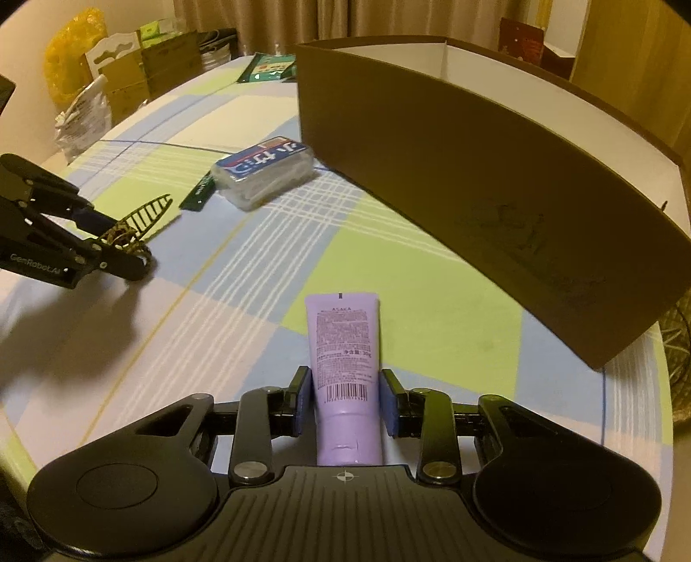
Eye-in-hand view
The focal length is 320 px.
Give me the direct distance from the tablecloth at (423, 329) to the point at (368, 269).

They're about 0.058 meters apart.

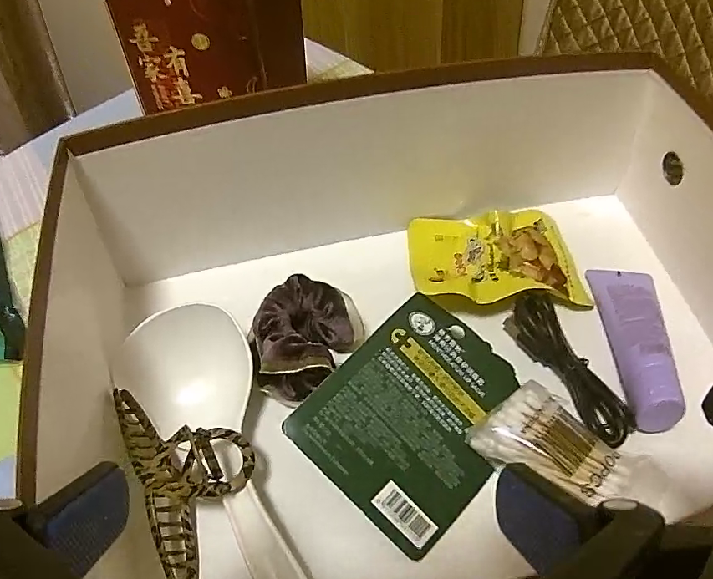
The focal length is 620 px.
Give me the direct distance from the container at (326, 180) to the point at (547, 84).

They're about 0.138 meters apart.

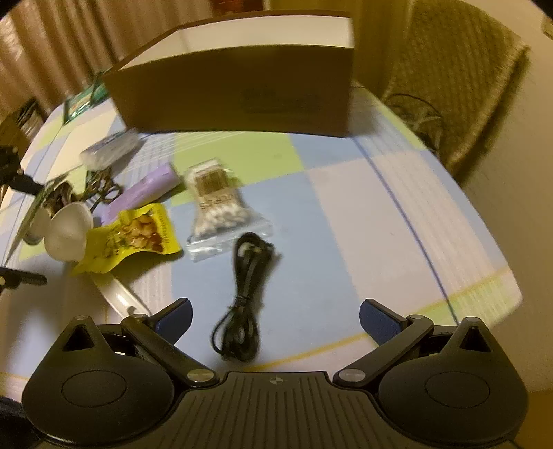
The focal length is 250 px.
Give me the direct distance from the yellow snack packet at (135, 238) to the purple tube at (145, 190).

They're about 0.065 meters apart.

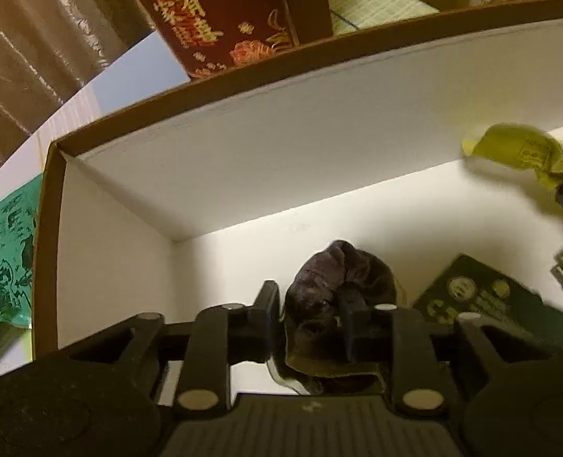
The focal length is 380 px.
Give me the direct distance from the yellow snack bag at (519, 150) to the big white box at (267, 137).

They're about 0.122 meters apart.

